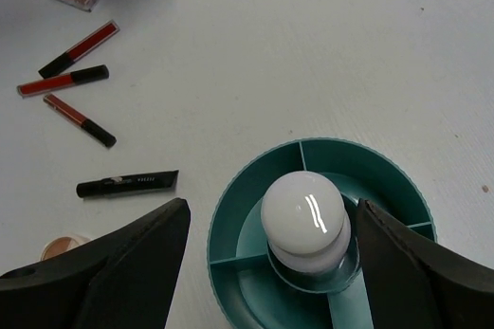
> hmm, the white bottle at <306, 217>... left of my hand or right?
right
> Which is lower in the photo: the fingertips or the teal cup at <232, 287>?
the teal cup at <232, 287>
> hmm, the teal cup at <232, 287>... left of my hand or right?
left
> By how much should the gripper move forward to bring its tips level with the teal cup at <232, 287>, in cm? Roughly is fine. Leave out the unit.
2
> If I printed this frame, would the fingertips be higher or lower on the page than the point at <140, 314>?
higher
